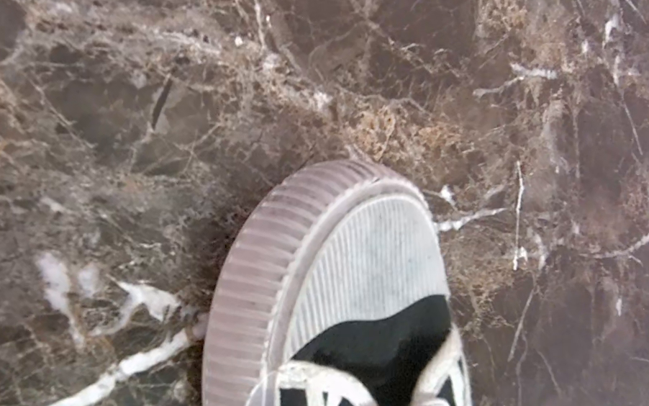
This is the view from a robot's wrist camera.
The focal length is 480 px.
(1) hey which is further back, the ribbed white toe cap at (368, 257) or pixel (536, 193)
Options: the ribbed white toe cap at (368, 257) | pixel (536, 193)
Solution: pixel (536, 193)
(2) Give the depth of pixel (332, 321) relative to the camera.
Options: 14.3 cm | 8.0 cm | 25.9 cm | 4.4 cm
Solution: 14.3 cm
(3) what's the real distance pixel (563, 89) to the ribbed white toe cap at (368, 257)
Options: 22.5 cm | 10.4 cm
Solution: 22.5 cm
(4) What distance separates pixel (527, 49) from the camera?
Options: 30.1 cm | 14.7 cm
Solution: 30.1 cm
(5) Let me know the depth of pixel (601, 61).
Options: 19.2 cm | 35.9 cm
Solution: 35.9 cm
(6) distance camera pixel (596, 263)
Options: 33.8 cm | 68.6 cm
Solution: 33.8 cm
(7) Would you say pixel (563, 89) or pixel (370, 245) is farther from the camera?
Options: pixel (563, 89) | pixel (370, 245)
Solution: pixel (563, 89)
